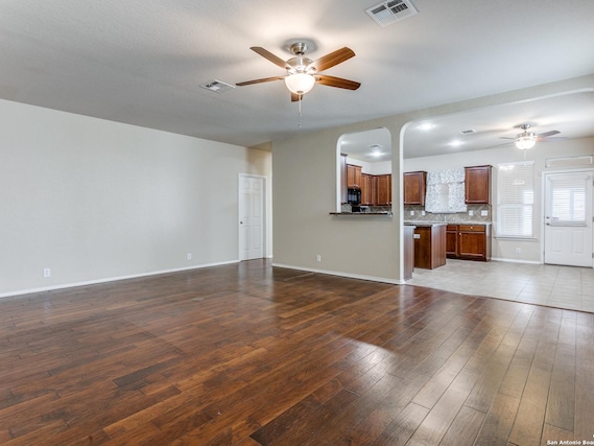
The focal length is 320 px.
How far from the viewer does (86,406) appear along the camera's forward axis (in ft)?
6.38

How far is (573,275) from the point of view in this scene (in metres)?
5.85

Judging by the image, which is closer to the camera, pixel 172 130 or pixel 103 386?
pixel 103 386

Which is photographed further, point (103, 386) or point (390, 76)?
point (390, 76)

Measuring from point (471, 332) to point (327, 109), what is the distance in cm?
361

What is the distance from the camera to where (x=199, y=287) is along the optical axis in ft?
16.6

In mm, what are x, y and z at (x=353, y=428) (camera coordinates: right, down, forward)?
(304, 1106, 1698)

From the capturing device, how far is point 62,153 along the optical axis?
16.7 ft

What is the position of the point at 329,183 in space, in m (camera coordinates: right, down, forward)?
(0.63, -0.76, 6.08)

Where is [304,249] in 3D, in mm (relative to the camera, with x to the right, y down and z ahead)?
(156, 540, 6569)

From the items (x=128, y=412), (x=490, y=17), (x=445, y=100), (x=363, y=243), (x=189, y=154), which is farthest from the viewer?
(x=189, y=154)

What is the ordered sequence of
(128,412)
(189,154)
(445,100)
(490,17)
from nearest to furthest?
1. (128,412)
2. (490,17)
3. (445,100)
4. (189,154)

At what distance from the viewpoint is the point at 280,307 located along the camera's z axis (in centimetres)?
394

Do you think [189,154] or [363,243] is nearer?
[363,243]

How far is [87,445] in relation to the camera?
161 cm

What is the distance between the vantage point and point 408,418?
1.78 metres

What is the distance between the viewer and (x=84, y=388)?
2.17 meters

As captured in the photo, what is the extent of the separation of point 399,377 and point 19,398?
2.50 metres

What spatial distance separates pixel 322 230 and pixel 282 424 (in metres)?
4.65

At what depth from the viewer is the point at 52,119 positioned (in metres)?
4.99

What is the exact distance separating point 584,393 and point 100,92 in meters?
5.74

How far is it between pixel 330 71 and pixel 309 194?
3.01 m

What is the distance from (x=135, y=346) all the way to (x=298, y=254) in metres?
4.12
